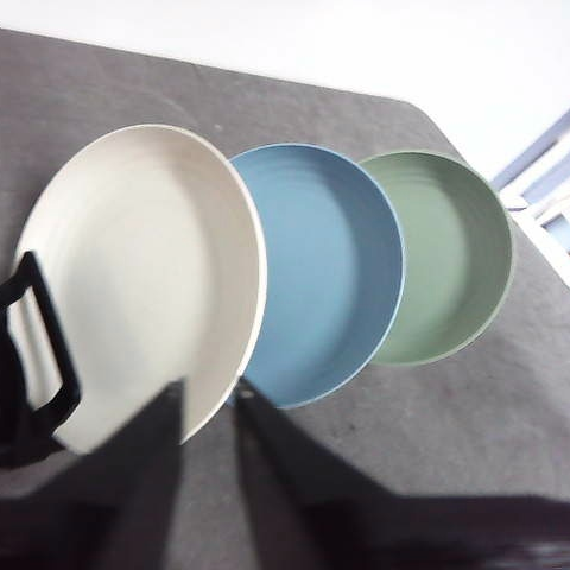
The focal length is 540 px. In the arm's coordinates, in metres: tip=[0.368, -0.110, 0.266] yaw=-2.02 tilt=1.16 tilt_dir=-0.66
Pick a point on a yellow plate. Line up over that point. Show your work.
Yellow plate: pixel (143, 263)
Where the gripper would land: below the image
Gap right in the image ≈ 0.016 m
Gap up in the image ≈ 0.186 m
Image right, in the arm's axes = (cos(yaw), sin(yaw)) = (cos(-2.02), sin(-2.02)) = (-0.434, -0.901)
Image up, in the arm's axes = (-sin(yaw), cos(yaw)) = (0.901, -0.434)
Move = gap right × image right + gap up × image up = 0.016 × (-0.434, -0.901) + 0.186 × (0.901, -0.434) = (0.161, -0.095) m
Goal = tip + move = (0.368, -0.110) + (0.161, -0.095) = (0.529, -0.205) m
Distance to move = √(0.161² + (-0.095)²) = 0.187 m
Lined up before moving (within 0.02 m)? 0.187 ≥ 0.02, so no
